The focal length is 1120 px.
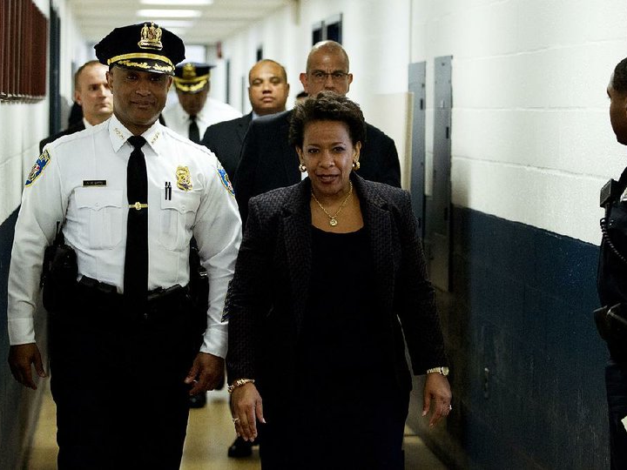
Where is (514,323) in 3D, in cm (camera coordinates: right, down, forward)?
(79, 35, 443)

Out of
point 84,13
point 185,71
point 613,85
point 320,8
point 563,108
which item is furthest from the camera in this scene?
point 84,13

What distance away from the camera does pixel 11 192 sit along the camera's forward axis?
4.74m

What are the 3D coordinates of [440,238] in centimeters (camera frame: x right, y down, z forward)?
(63, 2, 556)

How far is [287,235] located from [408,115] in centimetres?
295

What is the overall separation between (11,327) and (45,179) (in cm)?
44

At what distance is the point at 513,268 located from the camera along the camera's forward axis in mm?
4403

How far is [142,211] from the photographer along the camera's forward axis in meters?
3.24

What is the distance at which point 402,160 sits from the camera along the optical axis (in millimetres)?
5904

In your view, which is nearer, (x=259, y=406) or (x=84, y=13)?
(x=259, y=406)

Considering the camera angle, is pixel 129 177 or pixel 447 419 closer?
pixel 129 177

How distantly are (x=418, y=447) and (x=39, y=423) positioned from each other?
2046 millimetres

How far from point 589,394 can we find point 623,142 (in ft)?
3.54

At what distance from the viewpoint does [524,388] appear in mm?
4317

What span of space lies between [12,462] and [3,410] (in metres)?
0.39

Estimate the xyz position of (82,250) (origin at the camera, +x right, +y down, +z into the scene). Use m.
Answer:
(-0.66, 0.04, 3.22)

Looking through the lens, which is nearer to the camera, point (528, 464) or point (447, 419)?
point (528, 464)

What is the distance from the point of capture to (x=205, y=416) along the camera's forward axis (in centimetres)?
609

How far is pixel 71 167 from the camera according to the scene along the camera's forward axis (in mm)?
3245

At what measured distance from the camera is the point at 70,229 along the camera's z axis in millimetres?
3251

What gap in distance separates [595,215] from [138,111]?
1463 millimetres

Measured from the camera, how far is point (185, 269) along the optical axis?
3.36 m

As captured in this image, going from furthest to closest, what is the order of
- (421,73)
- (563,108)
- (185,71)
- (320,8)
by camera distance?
(320,8), (185,71), (421,73), (563,108)
